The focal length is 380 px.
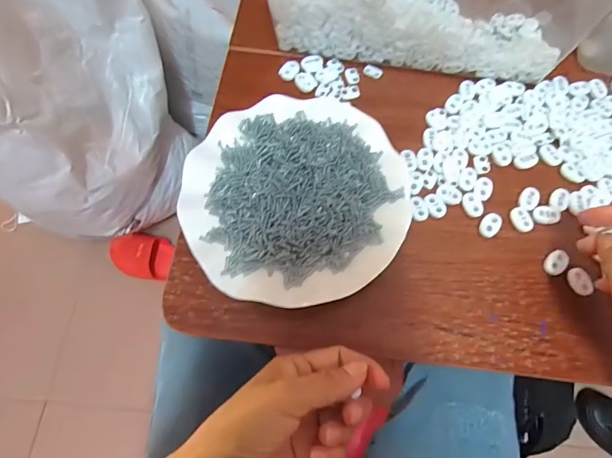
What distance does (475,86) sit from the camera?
14.66 inches

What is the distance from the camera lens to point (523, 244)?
1.055 ft

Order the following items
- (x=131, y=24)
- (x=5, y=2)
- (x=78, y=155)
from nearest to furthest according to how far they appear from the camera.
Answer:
1. (x=5, y=2)
2. (x=78, y=155)
3. (x=131, y=24)

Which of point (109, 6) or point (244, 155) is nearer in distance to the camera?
point (244, 155)

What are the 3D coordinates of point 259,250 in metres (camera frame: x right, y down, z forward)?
(-0.036, 0.017, 0.301)

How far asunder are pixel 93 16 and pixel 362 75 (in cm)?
45.1

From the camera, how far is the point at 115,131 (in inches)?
24.60

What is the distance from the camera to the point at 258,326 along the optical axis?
0.992 ft

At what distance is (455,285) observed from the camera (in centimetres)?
31.1

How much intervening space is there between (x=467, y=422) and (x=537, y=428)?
17.64 inches

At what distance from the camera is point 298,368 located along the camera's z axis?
257 millimetres

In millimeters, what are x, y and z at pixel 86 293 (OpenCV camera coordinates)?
(-511, 151, 902)

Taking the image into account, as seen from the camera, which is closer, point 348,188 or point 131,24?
point 348,188

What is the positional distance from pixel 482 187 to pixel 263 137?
0.654 feet

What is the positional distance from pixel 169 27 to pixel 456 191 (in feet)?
2.10

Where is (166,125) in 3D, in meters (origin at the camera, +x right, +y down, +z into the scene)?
(-0.267, -0.199, 0.731)

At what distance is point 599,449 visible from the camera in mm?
697

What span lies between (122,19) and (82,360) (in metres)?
0.73

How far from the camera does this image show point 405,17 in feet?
1.14

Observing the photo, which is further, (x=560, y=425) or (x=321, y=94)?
(x=560, y=425)

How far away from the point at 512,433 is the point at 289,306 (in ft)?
0.87

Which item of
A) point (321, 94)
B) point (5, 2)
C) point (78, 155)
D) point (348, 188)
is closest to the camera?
point (348, 188)

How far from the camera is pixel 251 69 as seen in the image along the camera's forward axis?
0.40 m
